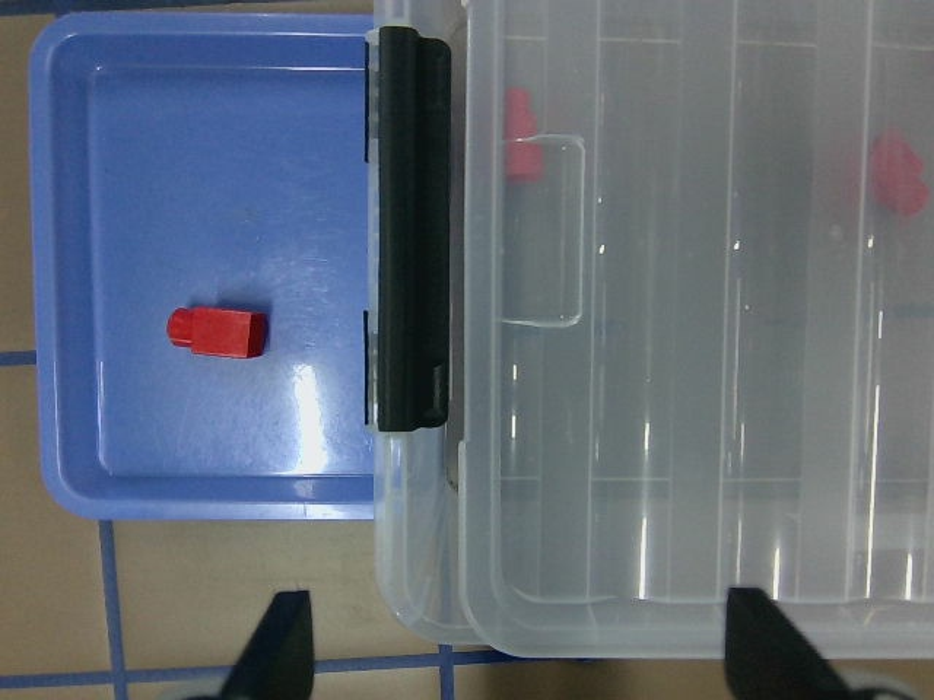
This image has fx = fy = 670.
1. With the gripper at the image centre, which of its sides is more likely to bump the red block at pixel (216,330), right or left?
left
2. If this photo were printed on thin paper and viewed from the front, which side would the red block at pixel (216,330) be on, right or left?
left
